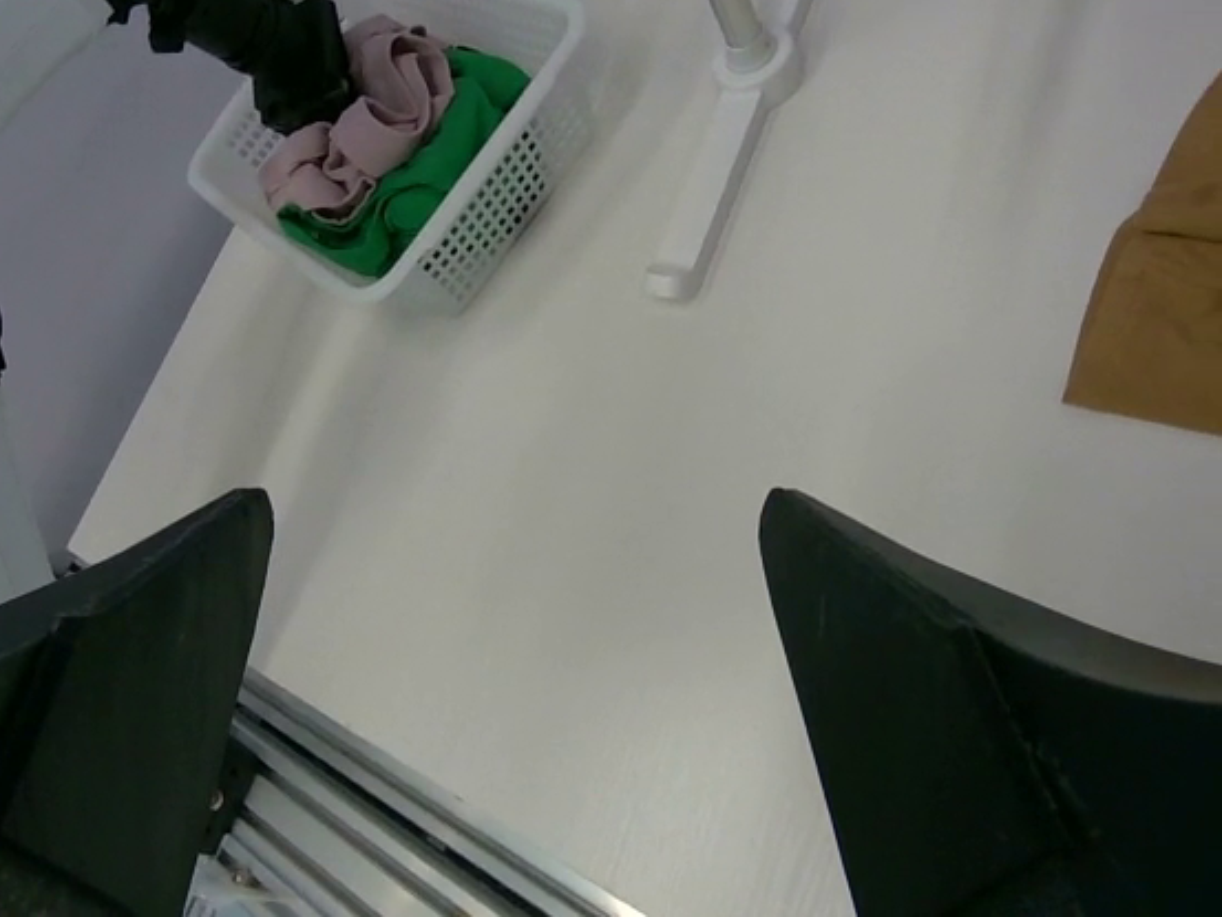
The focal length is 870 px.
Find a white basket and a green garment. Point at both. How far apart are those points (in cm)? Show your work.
White basket: at (522, 23), depth ≈ 64.4 cm
Green garment: at (365, 244), depth ≈ 63.0 cm
Gap across the image ≈ 20.3 cm
Depth gap = 64.4 − 63.0 = 1.4 cm
Distance = √(gap across the image² + depth gap²) = √(20.3² + 1.4²) = 20.3 cm
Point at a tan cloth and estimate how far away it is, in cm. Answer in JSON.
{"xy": [1150, 332], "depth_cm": 40.9}
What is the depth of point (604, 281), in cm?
60.7
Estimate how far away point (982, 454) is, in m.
0.433
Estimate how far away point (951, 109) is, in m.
0.521
